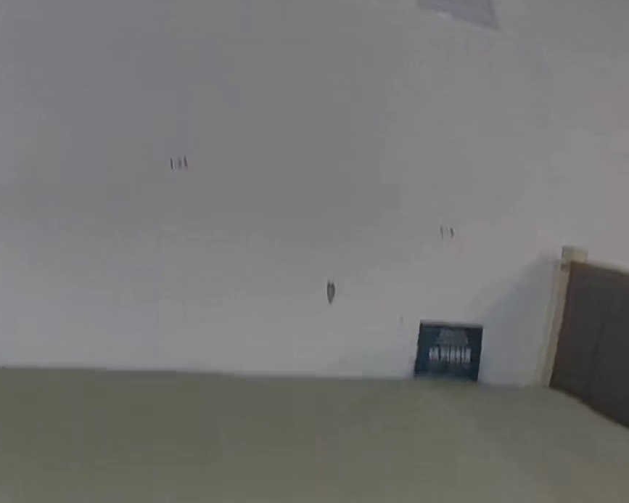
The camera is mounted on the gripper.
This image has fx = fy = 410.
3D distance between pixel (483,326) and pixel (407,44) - 68.5 centimetres.
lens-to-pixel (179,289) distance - 87.5 centimetres.
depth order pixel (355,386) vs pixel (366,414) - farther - Pixel (355,386).
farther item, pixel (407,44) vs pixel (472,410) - Pixel (407,44).
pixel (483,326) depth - 98.6 centimetres.
